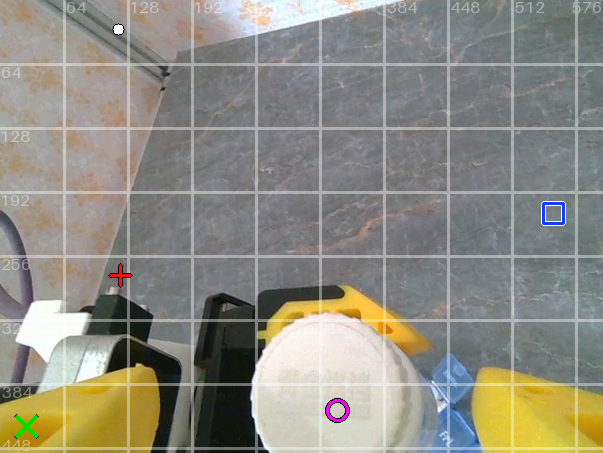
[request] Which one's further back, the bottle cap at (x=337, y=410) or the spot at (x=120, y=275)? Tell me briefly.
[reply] Probably the spot at (x=120, y=275).
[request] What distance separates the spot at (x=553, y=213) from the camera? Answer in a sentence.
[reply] That's 33 cm.
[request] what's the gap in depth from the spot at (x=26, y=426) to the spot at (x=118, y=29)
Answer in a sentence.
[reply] The spot at (x=118, y=29) sits 63 cm further back.
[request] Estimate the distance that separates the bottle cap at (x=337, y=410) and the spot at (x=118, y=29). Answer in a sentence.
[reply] I'd say 78 cm.
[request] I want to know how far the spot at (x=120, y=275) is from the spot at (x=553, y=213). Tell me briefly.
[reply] ~59 cm
